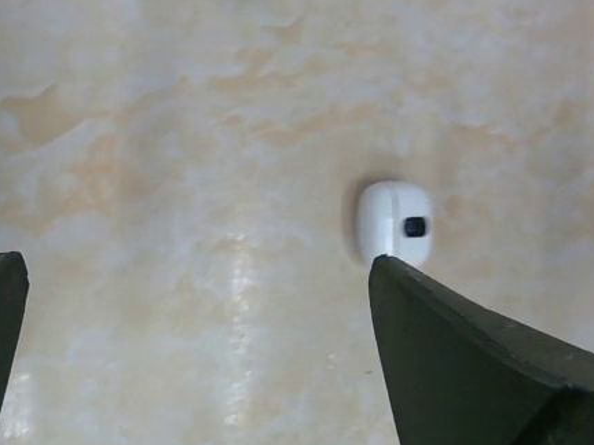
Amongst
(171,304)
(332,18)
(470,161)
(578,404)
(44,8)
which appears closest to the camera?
(578,404)

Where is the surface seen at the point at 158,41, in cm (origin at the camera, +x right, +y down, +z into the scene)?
(-7.5, -9.9, 31.3)

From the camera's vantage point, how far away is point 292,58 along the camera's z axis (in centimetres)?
35.0

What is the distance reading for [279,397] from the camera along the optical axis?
1.177 feet

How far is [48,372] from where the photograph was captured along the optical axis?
297 mm

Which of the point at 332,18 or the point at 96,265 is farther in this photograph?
the point at 332,18

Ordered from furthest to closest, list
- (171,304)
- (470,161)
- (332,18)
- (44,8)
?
(470,161) > (332,18) > (171,304) > (44,8)

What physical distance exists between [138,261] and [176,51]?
0.386ft

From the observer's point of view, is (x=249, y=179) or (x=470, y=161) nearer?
(x=249, y=179)

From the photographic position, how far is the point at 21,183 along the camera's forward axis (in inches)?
11.21

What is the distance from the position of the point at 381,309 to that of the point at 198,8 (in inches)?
9.32

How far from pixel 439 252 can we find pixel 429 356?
0.294m

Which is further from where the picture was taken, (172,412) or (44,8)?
(172,412)

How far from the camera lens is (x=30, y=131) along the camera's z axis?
28.6 centimetres

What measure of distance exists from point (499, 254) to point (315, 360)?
150 mm

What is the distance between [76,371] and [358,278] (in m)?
0.176

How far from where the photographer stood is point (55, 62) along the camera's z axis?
289mm

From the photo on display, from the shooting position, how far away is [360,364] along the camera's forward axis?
0.382m

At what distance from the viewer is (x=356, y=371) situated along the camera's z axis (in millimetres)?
382

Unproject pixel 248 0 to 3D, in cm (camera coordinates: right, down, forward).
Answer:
(-2.8, -12.7, 33.5)

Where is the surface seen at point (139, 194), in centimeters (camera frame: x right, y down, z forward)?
(-8.5, -1.5, 31.3)

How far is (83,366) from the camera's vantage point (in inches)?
12.01

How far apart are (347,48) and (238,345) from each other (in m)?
0.189
